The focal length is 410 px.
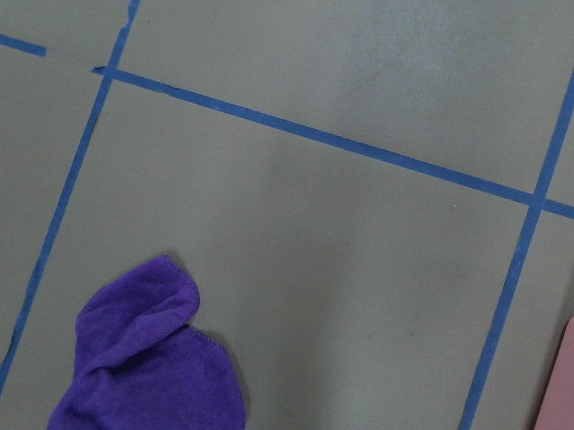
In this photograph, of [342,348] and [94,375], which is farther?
[342,348]

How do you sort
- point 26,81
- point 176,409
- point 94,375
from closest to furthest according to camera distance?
point 94,375
point 176,409
point 26,81

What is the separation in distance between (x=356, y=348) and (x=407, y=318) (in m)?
0.05

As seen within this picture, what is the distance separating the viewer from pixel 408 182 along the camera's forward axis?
1.173ft

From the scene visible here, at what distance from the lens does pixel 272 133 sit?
0.37 m

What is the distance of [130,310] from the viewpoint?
1.235 feet

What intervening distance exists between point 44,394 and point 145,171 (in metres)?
0.23

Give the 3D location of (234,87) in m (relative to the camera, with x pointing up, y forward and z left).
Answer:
(0.116, 0.381, 0.049)

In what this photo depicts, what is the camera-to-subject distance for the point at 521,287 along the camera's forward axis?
34.2 centimetres

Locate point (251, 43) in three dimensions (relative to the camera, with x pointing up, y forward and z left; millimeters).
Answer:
(157, 382, 34)

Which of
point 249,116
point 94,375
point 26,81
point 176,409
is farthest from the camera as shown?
point 26,81

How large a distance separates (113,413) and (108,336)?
9.0 centimetres

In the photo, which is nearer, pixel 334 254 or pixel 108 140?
pixel 334 254

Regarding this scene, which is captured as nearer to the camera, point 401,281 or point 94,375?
point 94,375

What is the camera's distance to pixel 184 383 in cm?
35.4

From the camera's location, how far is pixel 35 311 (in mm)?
391

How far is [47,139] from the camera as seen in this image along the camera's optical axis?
39.9cm

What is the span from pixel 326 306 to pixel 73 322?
23.6 centimetres

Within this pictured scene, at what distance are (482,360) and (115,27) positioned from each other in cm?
44.8

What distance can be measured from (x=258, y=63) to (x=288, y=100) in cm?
4.5

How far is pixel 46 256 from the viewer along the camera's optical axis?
0.39 metres

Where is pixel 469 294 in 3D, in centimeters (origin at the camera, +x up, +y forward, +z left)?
(-6.7, 34.6, -15.1)

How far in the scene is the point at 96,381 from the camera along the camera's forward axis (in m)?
0.29
